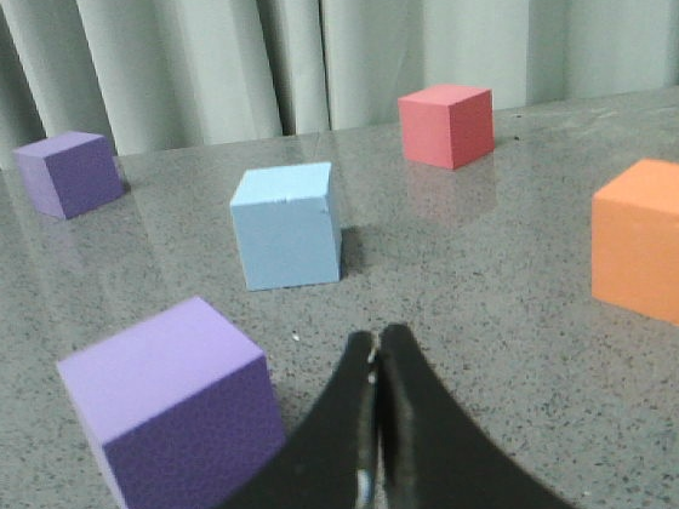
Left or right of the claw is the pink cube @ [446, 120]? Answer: From what I can see, right.
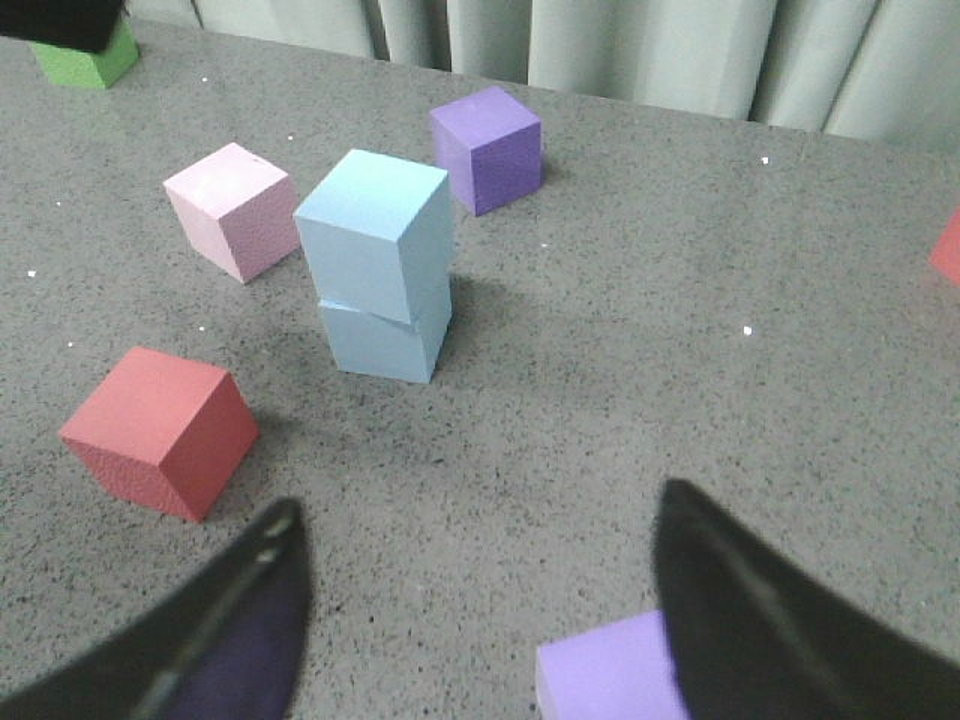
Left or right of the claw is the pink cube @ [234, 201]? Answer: From what I can see, left.
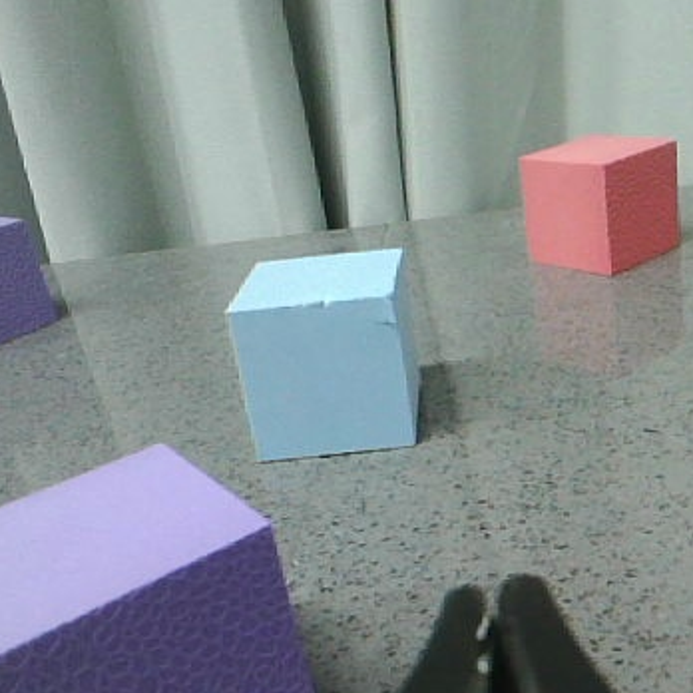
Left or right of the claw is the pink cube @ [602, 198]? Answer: From what I can see, right.
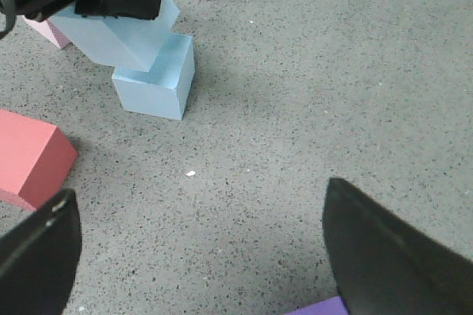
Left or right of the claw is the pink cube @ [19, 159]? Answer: From what I can see, left.
